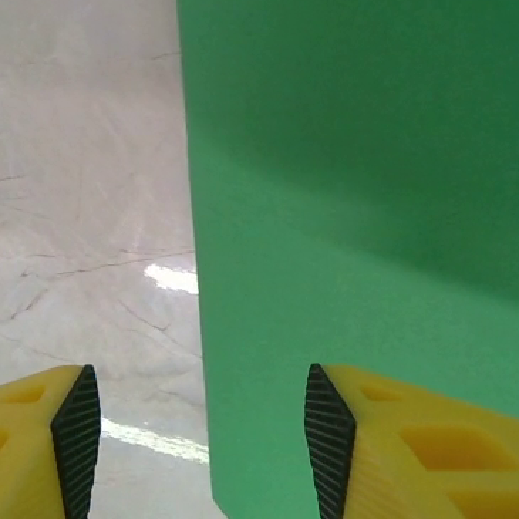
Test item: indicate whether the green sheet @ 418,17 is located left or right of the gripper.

Right.

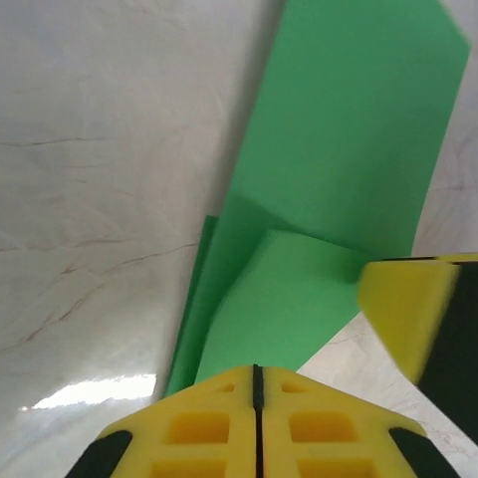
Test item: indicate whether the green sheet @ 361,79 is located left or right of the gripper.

Right.

